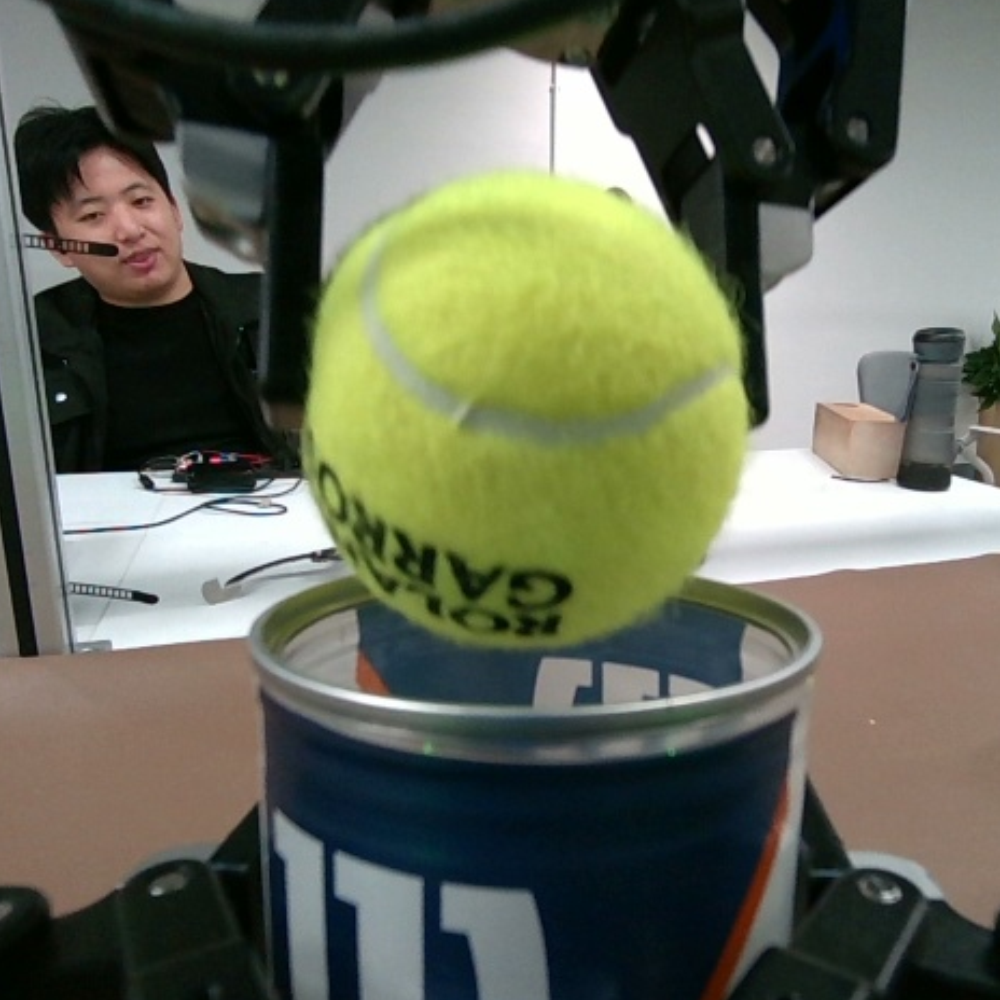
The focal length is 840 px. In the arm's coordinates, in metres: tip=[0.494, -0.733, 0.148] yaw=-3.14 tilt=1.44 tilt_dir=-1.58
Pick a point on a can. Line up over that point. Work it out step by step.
Can: at (533, 852)
Spot straight below the gripper: below the picture
Gap right in the picture ≈ 0.001 m
Gap up in the picture ≈ -0.067 m, ignoring height (the point only appears above the landing spot because of the viewpoint)
Picture right, in the arm's axes = (cos(yaw), sin(yaw)) = (cos(-3.14), sin(-3.14)) = (-1.000, -0.002)
Picture up, in the arm's axes = (-sin(yaw), cos(yaw)) = (0.002, -1.000)
Move = gap right * picture right + gap up * picture up = 0.001 * (-1.000, -0.002) + (-0.067) * (0.002, -1.000) = (-0.001, 0.067) m
Goal = tip + move = (0.494, -0.733) + (-0.001, 0.067) = (0.493, -0.666) m
Distance to move = sqrt((-0.001)^2 + 0.067^2) = 0.067 m
Lined up already (within 0.02 m)? 0.067 >= 0.02, so no
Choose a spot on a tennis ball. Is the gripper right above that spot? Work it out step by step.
Tennis ball: at (529, 406)
Spot straight below the gripper: below the picture
Gap right in the picture ≈ -0.001 m
Gap up in the picture ≈ -0.058 m, ignoring height (the point only appears above the landing spot because of the viewpoint)
Picture right, in the arm's axes = (cos(yaw), sin(yaw)) = (cos(-3.14), sin(-3.14)) = (-1.000, -0.002)
Picture up, in the arm's axes = (-sin(yaw), cos(yaw)) = (0.002, -1.000)
Move = gap right * picture right + gap up * picture up = -0.001 * (-1.000, -0.002) + (-0.058) * (0.002, -1.000) = (0.001, 0.058) m
Goal = tip + move = (0.494, -0.733) + (0.001, 0.058) = (0.495, -0.675) m
Distance to move = sqrt(0.001^2 + 0.058^2) = 0.058 m
Lined up (within 0.02 m)? 0.058 >= 0.02, so no
